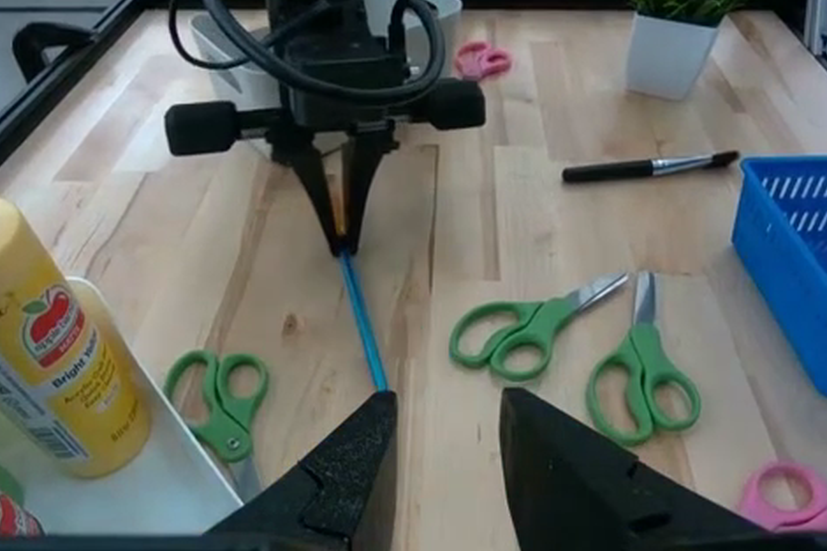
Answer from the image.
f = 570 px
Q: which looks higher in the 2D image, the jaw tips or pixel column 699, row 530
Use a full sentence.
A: In the 2D image, the jaw tips appear higher than pixel column 699, row 530.
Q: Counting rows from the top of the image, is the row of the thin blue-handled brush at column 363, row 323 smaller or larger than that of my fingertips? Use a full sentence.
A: The row number is smaller for the thin blue-handled brush at column 363, row 323.
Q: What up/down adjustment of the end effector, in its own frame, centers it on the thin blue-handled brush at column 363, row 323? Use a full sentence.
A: For the arm to point straight at the thin blue-handled brush at column 363, row 323, its up/down shift in the gripper's frame is 66 mm down.
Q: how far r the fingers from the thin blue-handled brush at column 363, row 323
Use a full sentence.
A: Distance from the claw tips to the thin blue-handled brush at column 363, row 323 is estimated at 233 mm.
